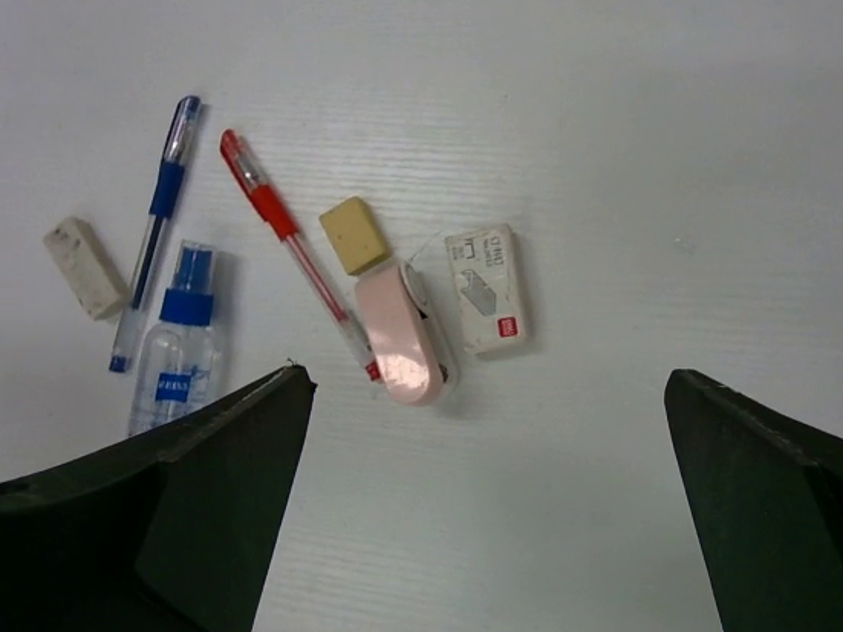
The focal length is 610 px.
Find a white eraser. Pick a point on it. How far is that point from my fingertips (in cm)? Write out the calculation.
Where the fingertips would meet: at (484, 382), depth ≈ 14.9 cm
White eraser: at (94, 277), depth ≈ 30.9 cm
Ahead = object depth - fingertip depth = 30.9 - 14.9 = 16.0 cm
Right of the fingertips ≈ -20.2 cm
Down from the fingertips ≈ -3.1 cm
Total distance = √(ahead² + right² + down²) = √(16.0² + (-20.2)² + (-3.1)²) = 26.0 cm
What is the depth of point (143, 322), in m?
0.313
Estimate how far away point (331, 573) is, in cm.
29.1
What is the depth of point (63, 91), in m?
0.328
